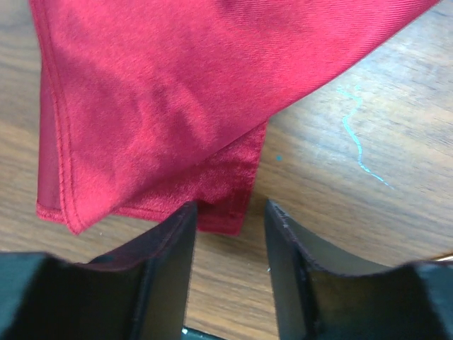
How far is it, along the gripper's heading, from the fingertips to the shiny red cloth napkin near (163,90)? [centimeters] 2.7 cm
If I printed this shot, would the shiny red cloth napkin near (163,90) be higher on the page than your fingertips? yes
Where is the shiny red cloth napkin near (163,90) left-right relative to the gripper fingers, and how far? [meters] 0.030 m to the left
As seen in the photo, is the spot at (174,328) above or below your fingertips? below
